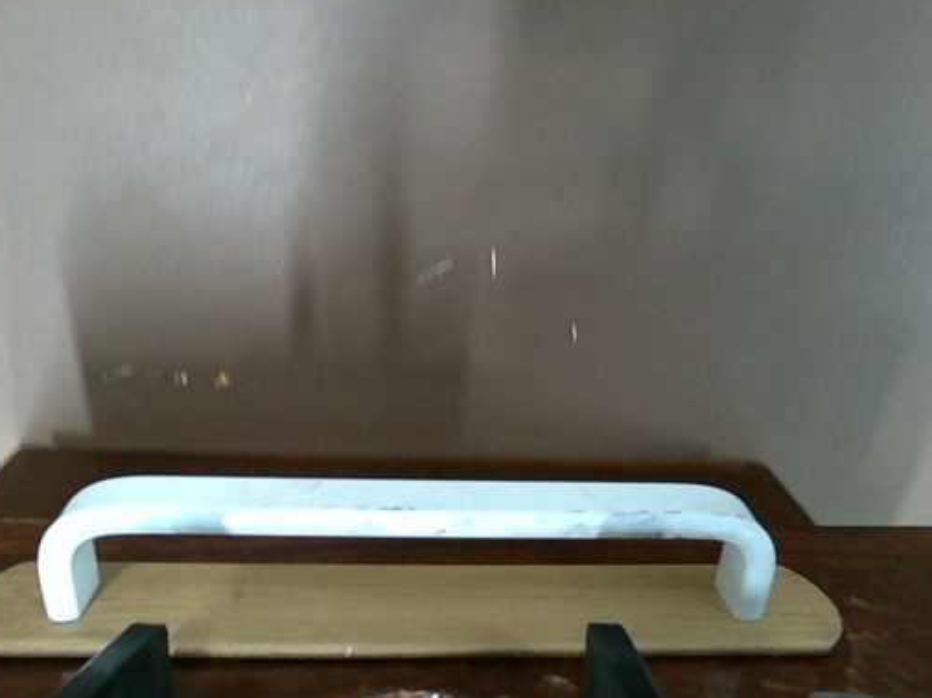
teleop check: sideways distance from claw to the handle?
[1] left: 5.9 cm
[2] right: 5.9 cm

[1] left: 5.9 cm

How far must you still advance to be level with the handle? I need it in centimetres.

0.8 cm

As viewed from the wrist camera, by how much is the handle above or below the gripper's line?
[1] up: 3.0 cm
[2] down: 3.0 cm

[1] up: 3.0 cm

